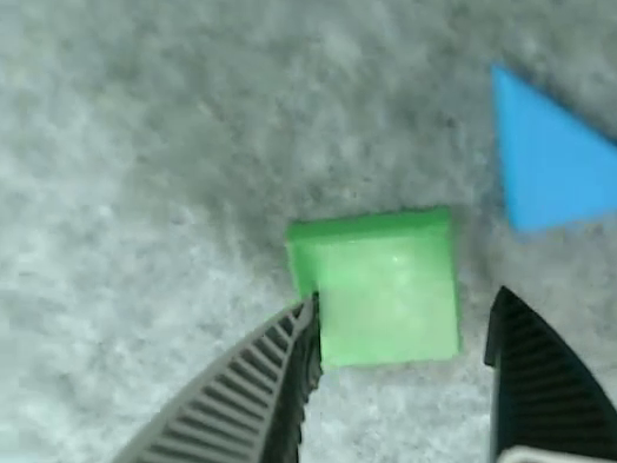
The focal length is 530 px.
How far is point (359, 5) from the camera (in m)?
0.10
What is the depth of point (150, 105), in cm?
10.0
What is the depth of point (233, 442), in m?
0.08
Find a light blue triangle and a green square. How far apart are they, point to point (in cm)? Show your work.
Light blue triangle: at (559, 164), depth: about 10.5 cm
Green square: at (379, 289), depth: about 11.3 cm
Gap across the image: about 4.3 cm
Depth gap = 11.3 - 10.5 = 0.8 cm
Distance = sqrt(gap across the image^2 + depth gap^2) = sqrt(4.3^2 + 0.8^2) = 4.4 cm
